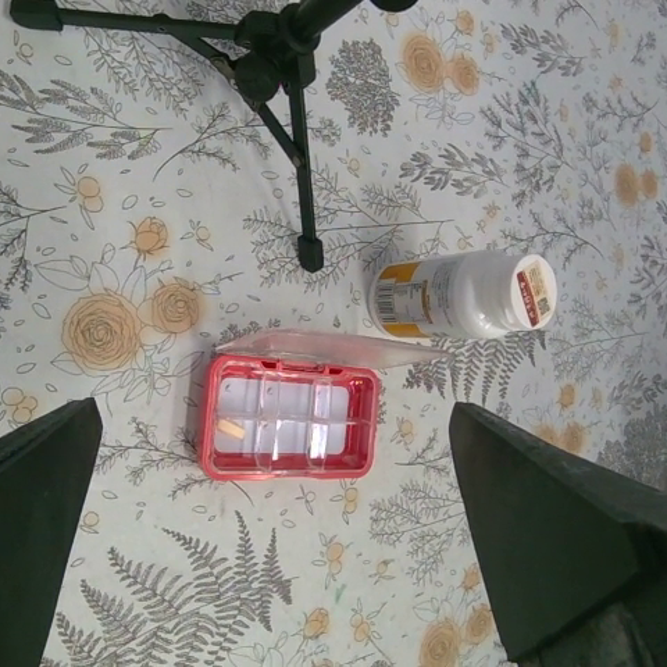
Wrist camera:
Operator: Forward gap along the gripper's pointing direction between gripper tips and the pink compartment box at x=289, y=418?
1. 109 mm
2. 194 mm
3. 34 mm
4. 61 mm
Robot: 1. 109 mm
